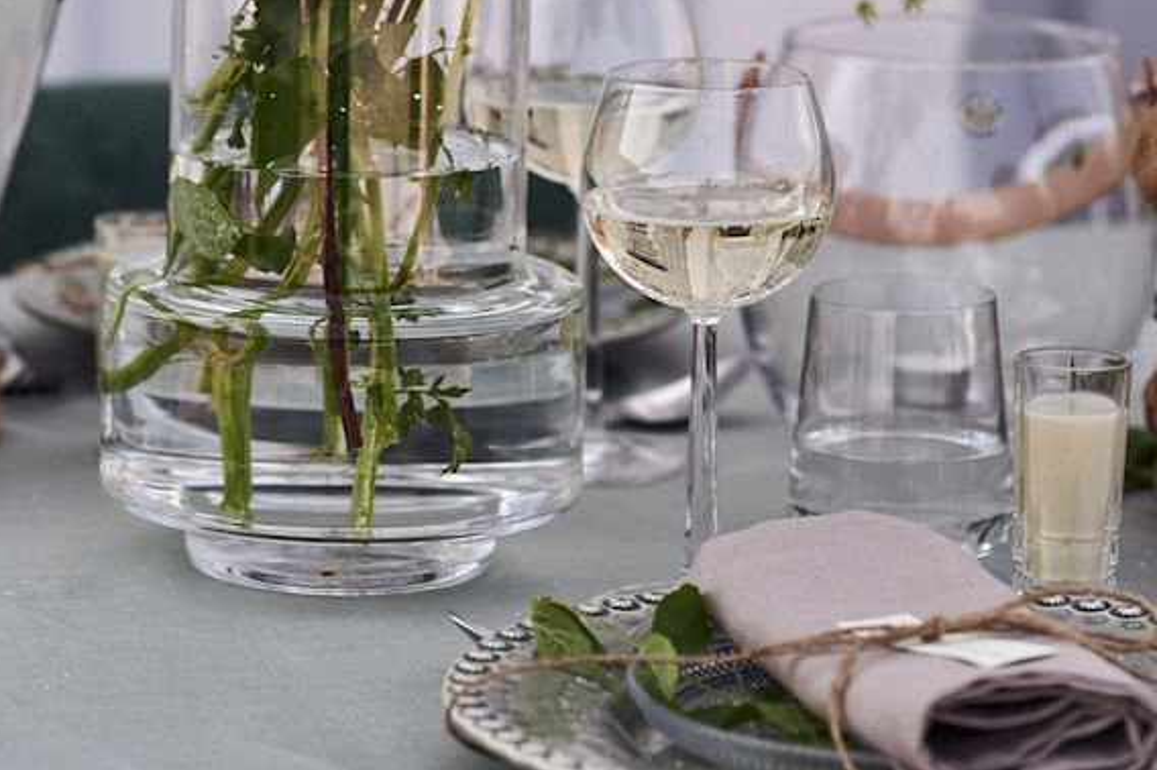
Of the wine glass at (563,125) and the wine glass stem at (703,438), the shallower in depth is the wine glass stem.
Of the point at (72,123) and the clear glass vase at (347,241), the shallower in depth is the clear glass vase at (347,241).
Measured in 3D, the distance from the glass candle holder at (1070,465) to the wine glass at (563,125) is 0.30m.
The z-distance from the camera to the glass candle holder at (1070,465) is 1.42m.
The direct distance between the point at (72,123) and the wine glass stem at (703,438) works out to 0.79m.
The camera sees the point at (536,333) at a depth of 1.46m.
